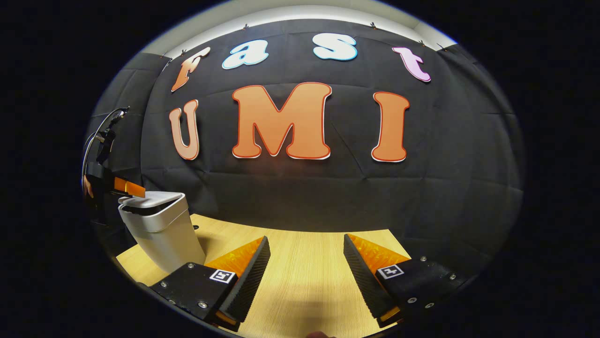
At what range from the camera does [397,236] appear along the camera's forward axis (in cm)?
58.1

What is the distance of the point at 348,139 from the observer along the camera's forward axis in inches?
18.47

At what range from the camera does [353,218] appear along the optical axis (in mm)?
572

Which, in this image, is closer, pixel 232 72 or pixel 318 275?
pixel 318 275

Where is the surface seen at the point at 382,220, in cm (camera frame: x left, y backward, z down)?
(-36.4, -56.2, 23.8)

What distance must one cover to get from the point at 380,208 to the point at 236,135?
65.3 centimetres

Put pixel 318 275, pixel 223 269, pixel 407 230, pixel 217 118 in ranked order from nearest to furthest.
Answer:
pixel 223 269
pixel 318 275
pixel 217 118
pixel 407 230

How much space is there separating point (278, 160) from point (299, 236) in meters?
0.38

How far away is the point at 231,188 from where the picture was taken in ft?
1.90

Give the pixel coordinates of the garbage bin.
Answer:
(164, 230)

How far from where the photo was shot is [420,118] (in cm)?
41.1

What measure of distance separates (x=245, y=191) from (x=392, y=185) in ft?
1.91

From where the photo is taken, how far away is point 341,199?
543 millimetres

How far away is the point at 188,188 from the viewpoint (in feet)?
1.95

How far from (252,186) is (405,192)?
24.72 inches

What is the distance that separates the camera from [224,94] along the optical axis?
46.6cm

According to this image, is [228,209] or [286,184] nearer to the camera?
[286,184]

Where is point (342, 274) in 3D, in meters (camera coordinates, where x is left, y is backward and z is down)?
(-0.139, -0.367, 0.374)
